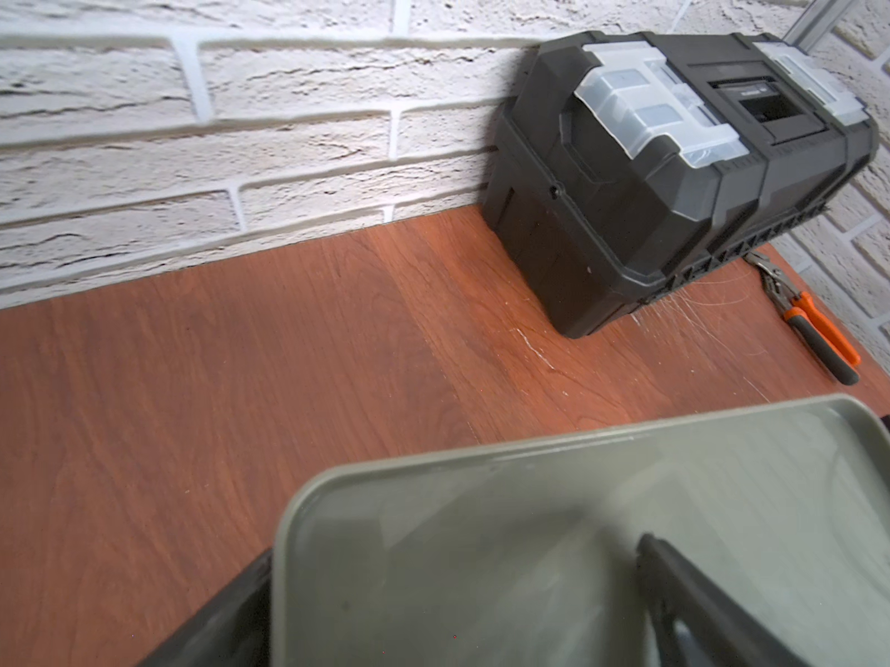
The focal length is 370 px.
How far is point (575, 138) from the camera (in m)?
0.306
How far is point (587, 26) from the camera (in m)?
0.351
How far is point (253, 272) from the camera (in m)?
0.339
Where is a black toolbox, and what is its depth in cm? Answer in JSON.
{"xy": [674, 144], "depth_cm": 25.9}
